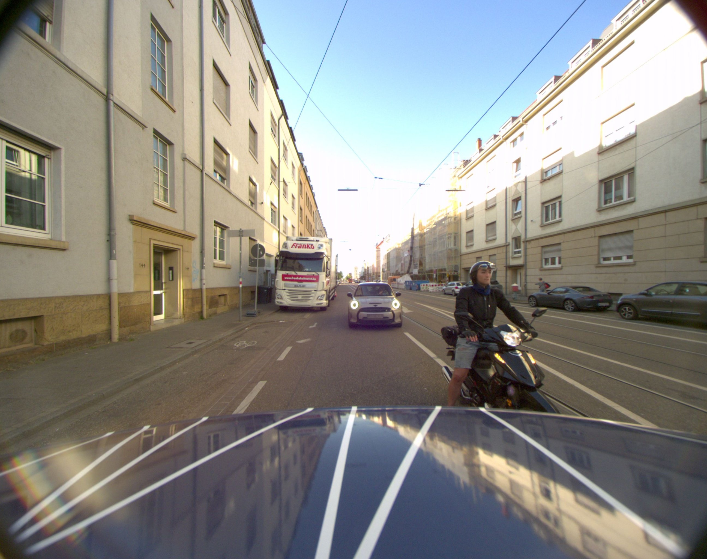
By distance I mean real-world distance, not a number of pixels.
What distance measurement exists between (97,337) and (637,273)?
21003mm

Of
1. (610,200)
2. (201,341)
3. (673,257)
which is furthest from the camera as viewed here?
(610,200)

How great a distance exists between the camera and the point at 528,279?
19.9 meters

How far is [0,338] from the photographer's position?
153 inches

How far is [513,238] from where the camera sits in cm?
2176

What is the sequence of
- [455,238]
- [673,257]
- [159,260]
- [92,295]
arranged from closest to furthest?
[92,295]
[159,260]
[673,257]
[455,238]

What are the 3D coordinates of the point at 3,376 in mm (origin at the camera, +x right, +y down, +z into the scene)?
(-5388, 1439, 3808)

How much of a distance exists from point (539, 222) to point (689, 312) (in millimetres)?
12546

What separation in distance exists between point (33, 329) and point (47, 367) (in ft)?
2.28

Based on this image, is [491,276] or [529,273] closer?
[529,273]

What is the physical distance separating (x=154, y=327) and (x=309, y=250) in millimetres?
6423

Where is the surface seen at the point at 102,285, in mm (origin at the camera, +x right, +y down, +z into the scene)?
(-5486, 77, 5402)

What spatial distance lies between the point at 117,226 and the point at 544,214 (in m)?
23.6

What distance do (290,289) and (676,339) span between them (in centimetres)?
1285

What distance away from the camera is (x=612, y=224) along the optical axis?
13568 millimetres

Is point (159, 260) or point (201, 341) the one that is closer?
point (201, 341)

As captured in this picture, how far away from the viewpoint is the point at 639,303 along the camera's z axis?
30.1ft

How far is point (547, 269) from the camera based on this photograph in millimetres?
17893

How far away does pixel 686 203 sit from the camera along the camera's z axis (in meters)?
10.7

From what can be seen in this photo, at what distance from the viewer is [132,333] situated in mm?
6148

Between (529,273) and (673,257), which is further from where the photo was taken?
(529,273)

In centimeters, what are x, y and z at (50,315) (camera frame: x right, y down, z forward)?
(-543, 60, 442)

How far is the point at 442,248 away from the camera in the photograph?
37.2m
